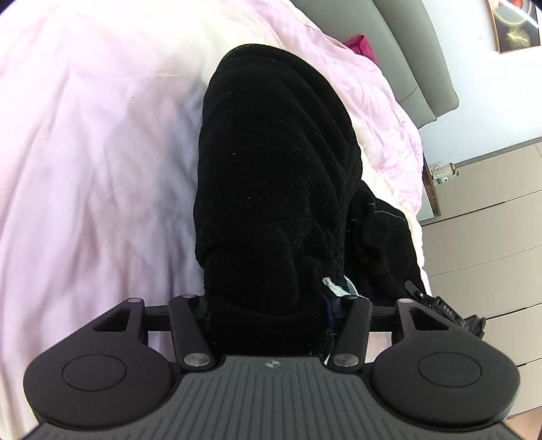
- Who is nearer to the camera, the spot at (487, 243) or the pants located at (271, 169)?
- the pants located at (271, 169)
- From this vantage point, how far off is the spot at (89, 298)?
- 10.7 centimetres
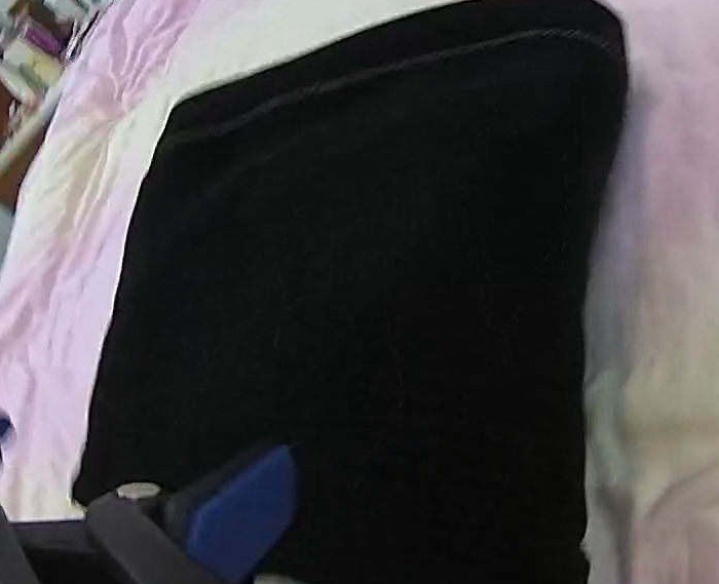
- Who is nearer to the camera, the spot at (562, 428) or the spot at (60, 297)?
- the spot at (562, 428)
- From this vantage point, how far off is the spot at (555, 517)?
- 25.0 centimetres
